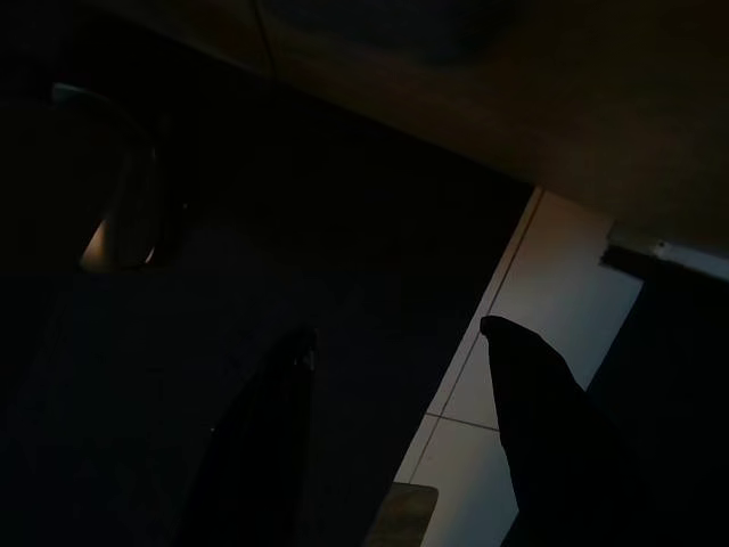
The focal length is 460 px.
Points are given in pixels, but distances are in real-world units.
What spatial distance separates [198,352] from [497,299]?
1.500ft

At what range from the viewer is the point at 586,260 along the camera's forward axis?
0.728 meters

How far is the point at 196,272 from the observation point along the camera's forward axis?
63.2 cm

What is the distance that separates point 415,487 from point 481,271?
40.6cm

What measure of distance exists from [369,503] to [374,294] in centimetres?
38.8

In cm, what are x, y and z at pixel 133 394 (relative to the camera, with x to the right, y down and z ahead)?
(-34.0, 18.9, 67.7)

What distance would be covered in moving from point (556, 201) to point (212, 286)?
51.7 cm

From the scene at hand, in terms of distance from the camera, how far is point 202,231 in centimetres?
61.5

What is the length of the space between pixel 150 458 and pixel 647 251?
806mm

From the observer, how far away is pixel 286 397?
3.37 inches

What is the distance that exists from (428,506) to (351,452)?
0.640 ft

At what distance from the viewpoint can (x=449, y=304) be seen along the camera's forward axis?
2.315 feet

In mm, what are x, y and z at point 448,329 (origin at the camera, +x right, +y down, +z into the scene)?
(129, 98, 718)

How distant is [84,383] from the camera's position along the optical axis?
663 mm

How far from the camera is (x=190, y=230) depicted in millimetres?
612

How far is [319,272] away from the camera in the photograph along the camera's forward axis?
0.657 m

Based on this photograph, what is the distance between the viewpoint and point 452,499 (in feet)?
2.722

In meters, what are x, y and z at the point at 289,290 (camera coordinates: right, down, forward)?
(-0.107, 0.033, 0.658)
